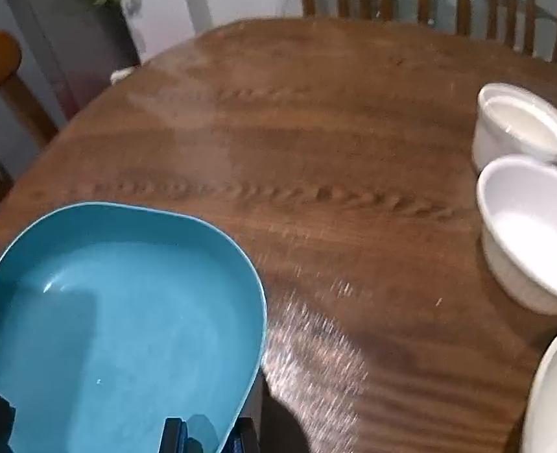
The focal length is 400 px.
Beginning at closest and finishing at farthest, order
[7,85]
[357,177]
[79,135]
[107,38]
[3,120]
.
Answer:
[357,177]
[79,135]
[7,85]
[3,120]
[107,38]

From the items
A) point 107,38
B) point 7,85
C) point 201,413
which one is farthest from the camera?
point 107,38

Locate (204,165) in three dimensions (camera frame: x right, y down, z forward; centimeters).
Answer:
(-5.9, -5.1, 32.3)

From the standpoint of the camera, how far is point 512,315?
8.58 inches

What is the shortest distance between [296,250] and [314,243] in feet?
0.044

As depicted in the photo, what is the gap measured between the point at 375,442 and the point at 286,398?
2.05 inches

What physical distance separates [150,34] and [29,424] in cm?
141.2

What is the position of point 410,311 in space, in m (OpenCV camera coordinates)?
(0.078, 0.046, 0.223)

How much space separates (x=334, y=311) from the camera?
0.225 metres

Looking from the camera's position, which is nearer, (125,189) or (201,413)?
(201,413)

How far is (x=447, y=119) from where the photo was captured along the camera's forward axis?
0.359 m

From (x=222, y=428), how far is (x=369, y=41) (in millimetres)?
517

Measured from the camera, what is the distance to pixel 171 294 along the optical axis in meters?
0.148

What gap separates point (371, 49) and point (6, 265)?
47.6cm

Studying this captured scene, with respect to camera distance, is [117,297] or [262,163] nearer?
[117,297]

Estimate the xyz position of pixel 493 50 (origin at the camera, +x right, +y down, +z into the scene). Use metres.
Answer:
(0.329, -0.283, 0.504)

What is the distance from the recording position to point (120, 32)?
4.094 feet

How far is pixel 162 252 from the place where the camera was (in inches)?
5.96

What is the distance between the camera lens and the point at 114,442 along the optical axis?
0.122m

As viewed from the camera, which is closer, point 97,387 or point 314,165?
point 97,387

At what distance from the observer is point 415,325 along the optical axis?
0.711ft

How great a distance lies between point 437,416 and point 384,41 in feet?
1.552

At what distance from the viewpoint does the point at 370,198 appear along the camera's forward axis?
0.938 ft
